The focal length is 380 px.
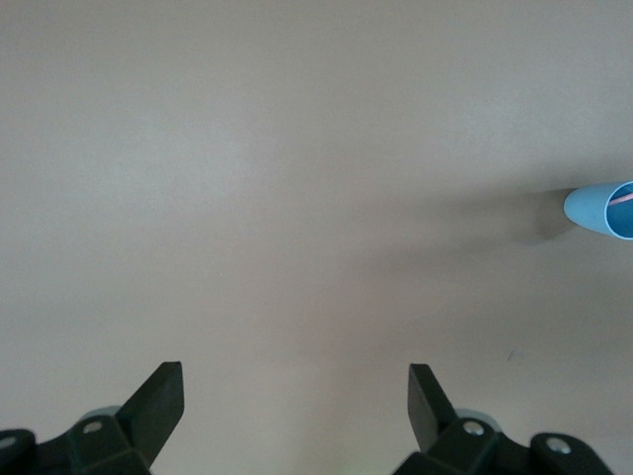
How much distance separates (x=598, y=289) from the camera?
62.5 centimetres

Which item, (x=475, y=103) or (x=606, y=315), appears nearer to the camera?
(x=475, y=103)

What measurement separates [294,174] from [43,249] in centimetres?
41.7

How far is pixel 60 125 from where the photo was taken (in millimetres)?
574

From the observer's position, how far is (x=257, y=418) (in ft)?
2.143

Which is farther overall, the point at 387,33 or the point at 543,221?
the point at 543,221

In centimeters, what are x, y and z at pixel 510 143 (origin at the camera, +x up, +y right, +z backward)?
(15.1, 29.4, -58.6)

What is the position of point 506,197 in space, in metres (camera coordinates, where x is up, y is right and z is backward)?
(0.070, 0.294, -0.599)

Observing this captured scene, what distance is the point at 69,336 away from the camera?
0.626 meters

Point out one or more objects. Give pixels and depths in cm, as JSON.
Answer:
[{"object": "blue cup", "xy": [601, 210], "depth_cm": 51.1}]

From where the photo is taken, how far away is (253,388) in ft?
2.114

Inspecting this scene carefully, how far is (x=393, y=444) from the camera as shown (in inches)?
26.16

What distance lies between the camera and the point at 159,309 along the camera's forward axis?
62.1 cm

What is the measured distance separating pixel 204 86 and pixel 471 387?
64.9cm

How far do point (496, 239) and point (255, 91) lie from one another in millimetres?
439

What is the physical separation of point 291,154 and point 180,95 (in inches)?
7.33

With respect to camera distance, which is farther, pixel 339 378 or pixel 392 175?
pixel 339 378

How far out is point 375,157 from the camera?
587 mm
